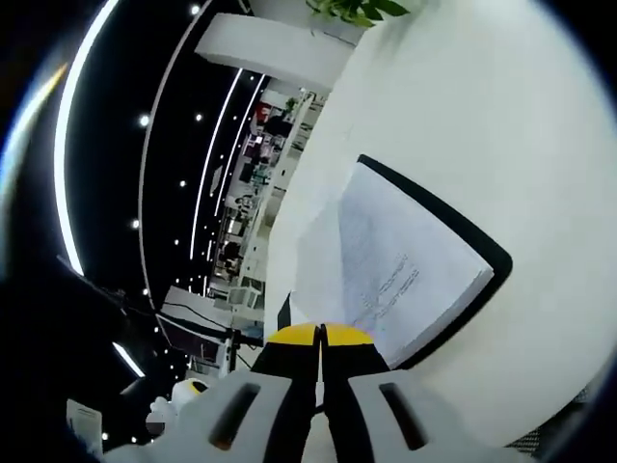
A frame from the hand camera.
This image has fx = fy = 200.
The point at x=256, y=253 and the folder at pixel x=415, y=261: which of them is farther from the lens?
the point at x=256, y=253
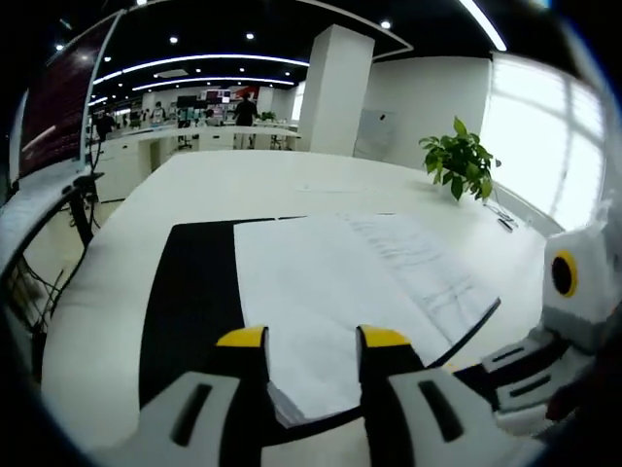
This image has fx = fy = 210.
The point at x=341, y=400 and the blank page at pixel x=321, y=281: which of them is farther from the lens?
the blank page at pixel x=321, y=281
